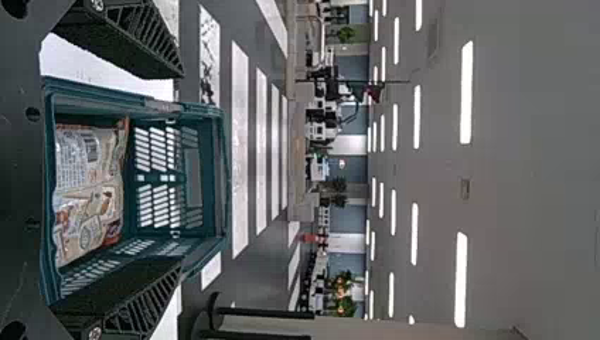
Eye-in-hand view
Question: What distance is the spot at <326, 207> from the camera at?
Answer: 14.22 m.

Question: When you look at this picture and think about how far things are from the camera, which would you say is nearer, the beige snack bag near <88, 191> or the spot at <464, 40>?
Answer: The beige snack bag near <88, 191>.

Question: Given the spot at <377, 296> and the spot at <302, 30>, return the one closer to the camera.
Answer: The spot at <302, 30>.

